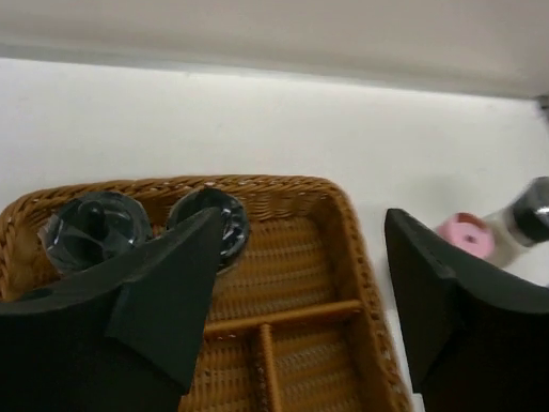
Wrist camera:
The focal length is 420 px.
Camera-to-dark-capped bottle at (x=543, y=212) range, in centimetres? Reply in plain English.
Answer:
Measured from the camera, the dark-capped bottle at (x=543, y=212) is 39.0 centimeters away.
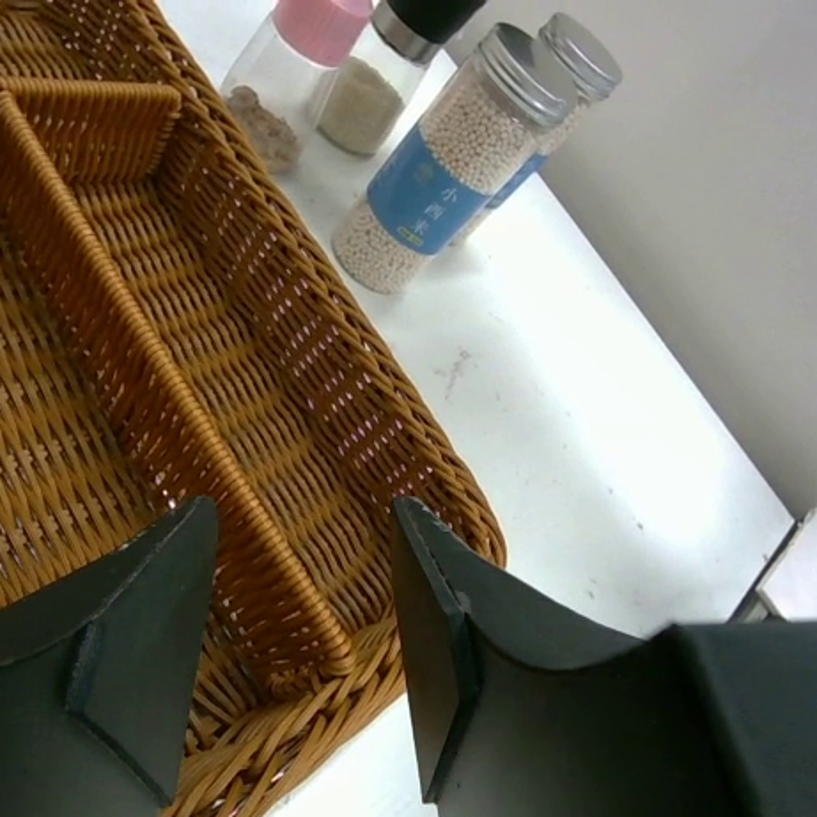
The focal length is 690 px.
Camera-to-divider at (x=105, y=337) range, in centimetres? Reply in plain English.
Answer:
Measured from the camera, the divider at (x=105, y=337) is 26.0 centimeters away.
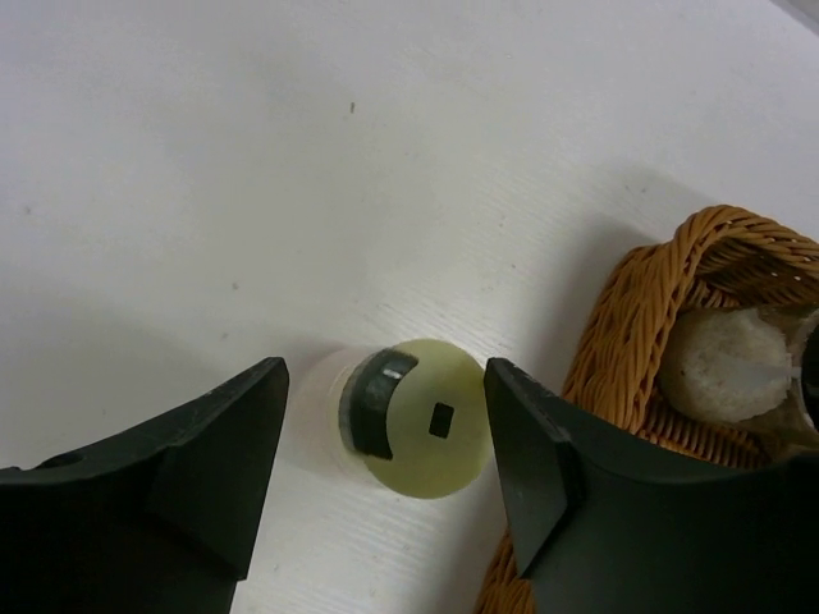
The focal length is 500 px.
Camera-to-yellow-capped bottle at (x=428, y=422) range, in centimetres? Reply in plain English.
Answer:
Measured from the camera, the yellow-capped bottle at (x=428, y=422) is 14.9 centimeters away.
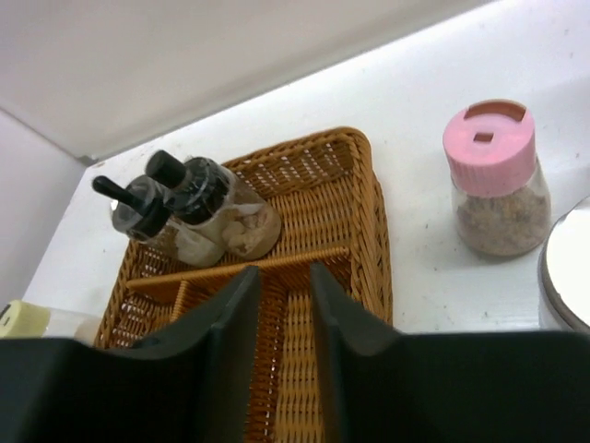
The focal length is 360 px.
Camera-to-silver cap at (x=567, y=268) range, in centimetres? Reply in plain English.
Answer:
Measured from the camera, the silver cap at (x=567, y=268) is 12.0 centimeters away.
